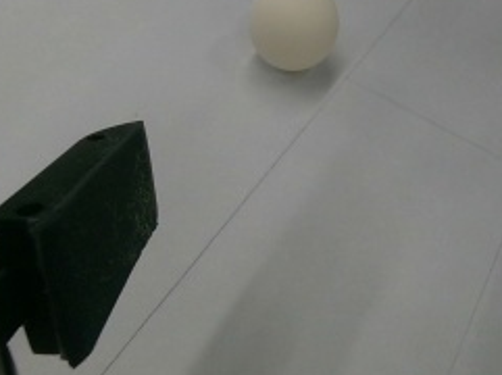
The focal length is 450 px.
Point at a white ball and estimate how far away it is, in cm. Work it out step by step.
Location: (292, 23)
Edges: (251, 22), (338, 22)
Size in the image = 338 − 251 = 87 px
True size ≈ 3.7 cm
Depth = focal length × true size / size in the image = 450 × 3.7 / 87 = 19.1 cm
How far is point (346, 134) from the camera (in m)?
0.195
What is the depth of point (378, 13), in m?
0.245
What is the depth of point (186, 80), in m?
0.202
